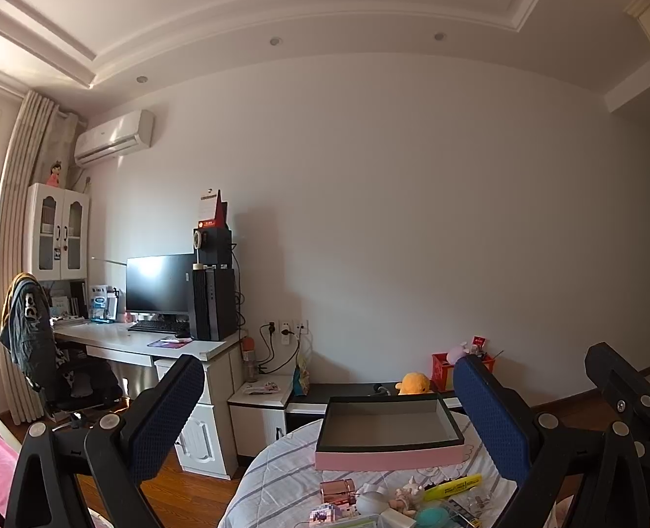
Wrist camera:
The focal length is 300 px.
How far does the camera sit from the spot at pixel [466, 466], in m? 0.419 meters
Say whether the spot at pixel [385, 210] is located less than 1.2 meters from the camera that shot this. no
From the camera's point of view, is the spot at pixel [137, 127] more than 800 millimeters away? yes
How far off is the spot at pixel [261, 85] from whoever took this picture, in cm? 180.2 centimeters
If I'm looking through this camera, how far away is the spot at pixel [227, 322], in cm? 153.5 centimeters
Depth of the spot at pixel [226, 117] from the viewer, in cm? 181.4 centimeters
